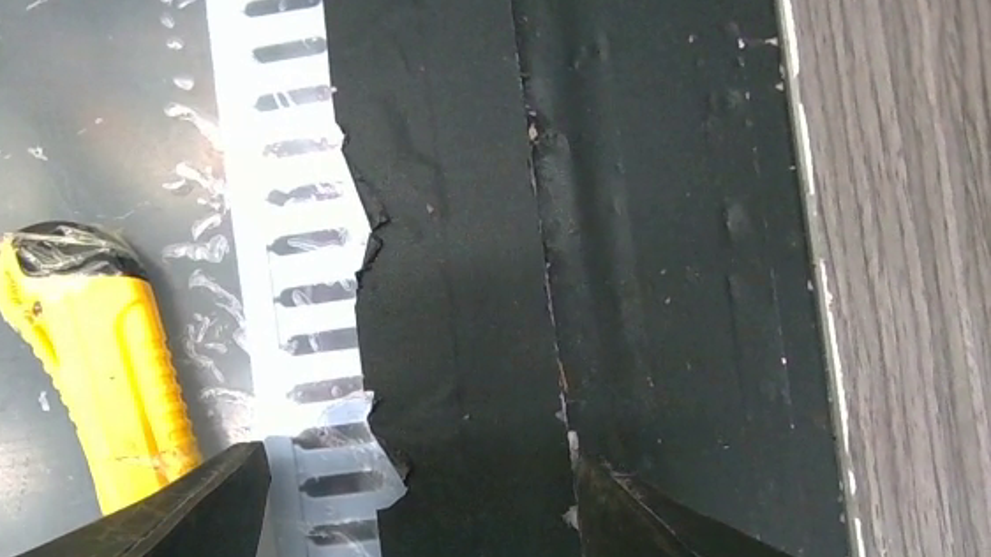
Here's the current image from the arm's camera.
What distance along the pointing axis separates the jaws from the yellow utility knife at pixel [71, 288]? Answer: 2.6 centimetres
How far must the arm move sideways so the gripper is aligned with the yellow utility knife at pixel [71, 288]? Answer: Left: 7.3 centimetres
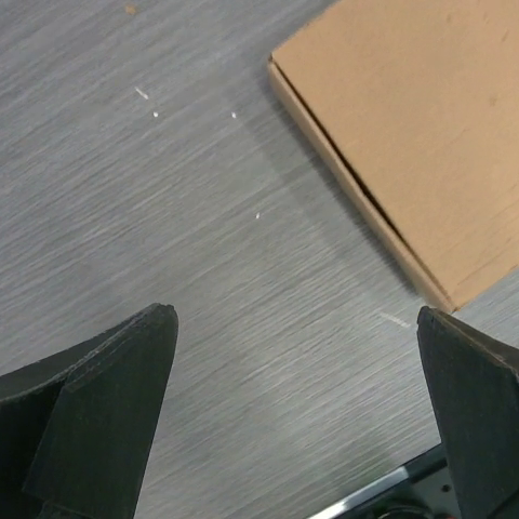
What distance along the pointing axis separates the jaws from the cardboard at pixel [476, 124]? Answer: 12.8 centimetres
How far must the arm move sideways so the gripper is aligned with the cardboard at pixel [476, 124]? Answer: Right: 10.0 centimetres
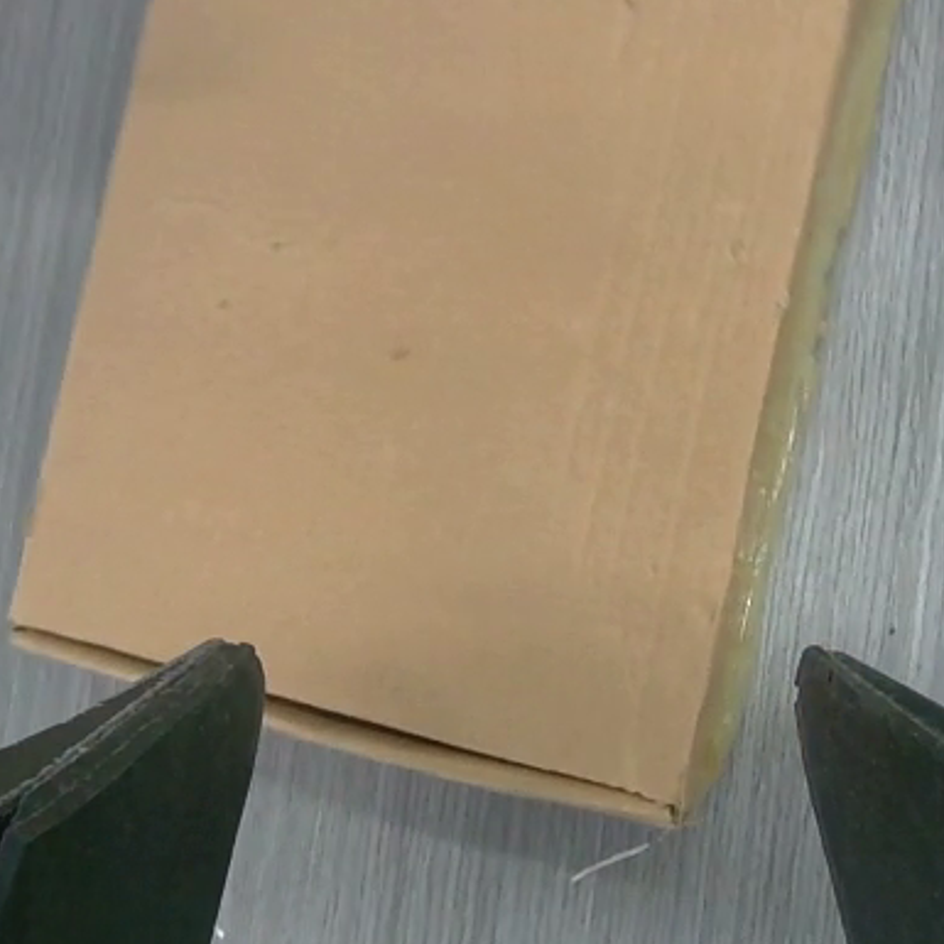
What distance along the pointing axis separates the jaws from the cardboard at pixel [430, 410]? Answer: 8.5 centimetres
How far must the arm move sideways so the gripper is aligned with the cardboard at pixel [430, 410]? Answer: Left: 2.3 centimetres
